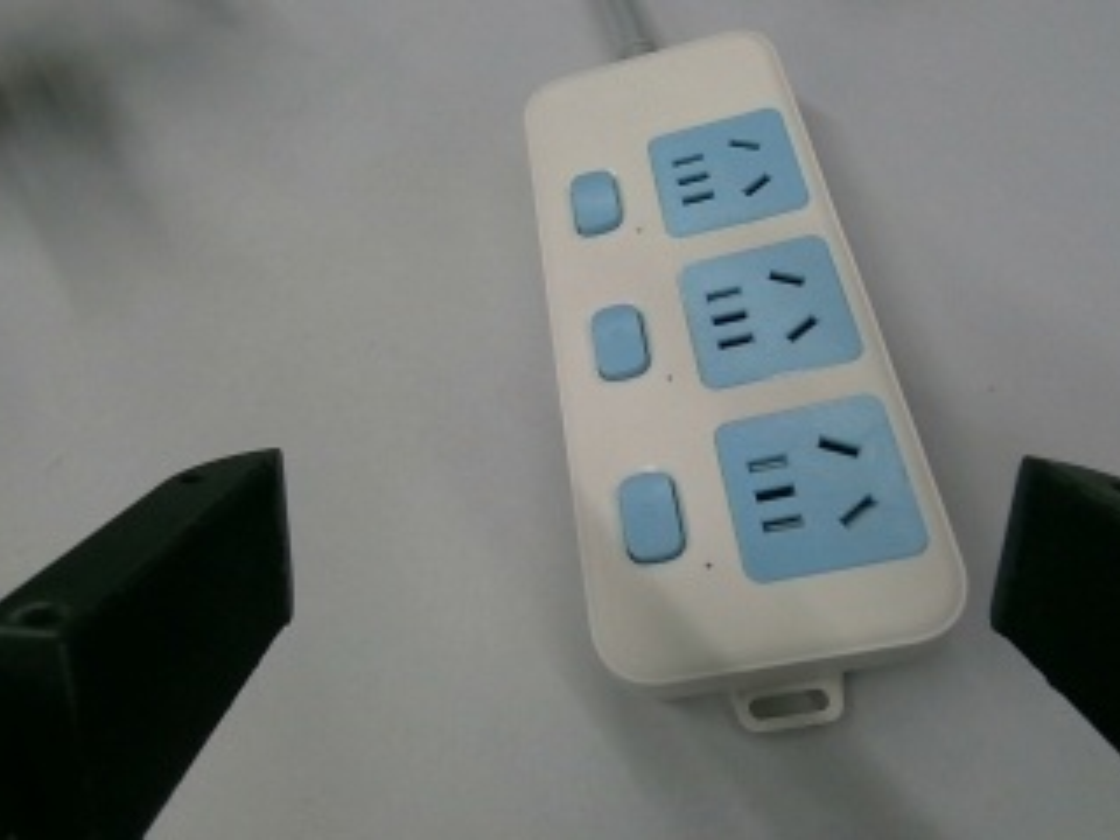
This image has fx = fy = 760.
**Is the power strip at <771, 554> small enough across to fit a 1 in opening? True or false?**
False

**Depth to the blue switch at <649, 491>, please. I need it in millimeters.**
Estimated at 156 mm.

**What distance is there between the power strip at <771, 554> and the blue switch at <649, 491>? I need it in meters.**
It comes to 0.027 m.

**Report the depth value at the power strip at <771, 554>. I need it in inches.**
About 5.7 in.

